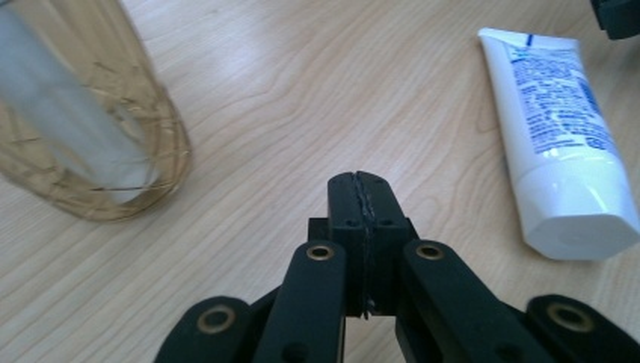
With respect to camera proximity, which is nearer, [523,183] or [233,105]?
[523,183]

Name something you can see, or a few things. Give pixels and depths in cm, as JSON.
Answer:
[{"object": "cup", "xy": [82, 120], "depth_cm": 11.3}, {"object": "toothpaste tube", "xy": [562, 142], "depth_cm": 13.5}]

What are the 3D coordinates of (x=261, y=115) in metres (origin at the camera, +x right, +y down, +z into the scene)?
(-0.035, -0.039, 0.194)

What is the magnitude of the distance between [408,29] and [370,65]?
1.95 inches

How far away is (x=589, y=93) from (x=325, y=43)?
0.16m

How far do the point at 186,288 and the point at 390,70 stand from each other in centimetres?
17.3

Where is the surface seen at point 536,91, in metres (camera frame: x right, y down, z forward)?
(0.106, -0.044, 0.159)

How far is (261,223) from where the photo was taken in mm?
158

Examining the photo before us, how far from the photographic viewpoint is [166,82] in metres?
0.21

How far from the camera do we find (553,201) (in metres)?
0.13

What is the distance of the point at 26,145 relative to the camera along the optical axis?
4.49 inches

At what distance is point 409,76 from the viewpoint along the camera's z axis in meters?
0.21

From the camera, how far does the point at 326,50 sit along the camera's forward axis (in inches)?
8.86

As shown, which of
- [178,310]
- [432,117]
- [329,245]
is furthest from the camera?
[432,117]

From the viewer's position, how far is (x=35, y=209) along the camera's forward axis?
0.539 ft

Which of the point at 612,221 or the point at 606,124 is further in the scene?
the point at 606,124

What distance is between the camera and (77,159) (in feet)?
0.41

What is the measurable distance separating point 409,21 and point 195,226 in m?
0.20
